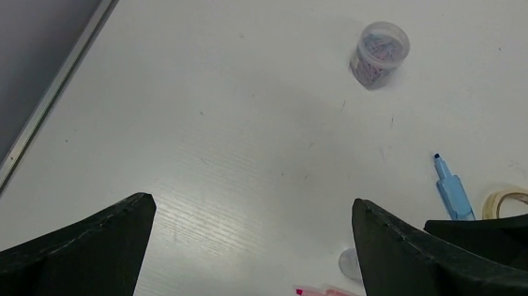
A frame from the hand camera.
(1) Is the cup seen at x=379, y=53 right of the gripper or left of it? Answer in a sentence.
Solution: In the photo, the cup seen at x=379, y=53 is found to the right of the gripper.
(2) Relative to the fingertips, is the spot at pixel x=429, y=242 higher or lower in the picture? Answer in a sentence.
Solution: In the picture, the spot at pixel x=429, y=242 appears lower than the fingertips.
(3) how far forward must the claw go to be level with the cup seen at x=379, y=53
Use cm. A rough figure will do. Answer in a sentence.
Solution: The forward offset of the cup seen at x=379, y=53 from the gripper's fingertips along the gripper's pointing direction is 29 cm.
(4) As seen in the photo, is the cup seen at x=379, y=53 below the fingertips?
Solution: No.
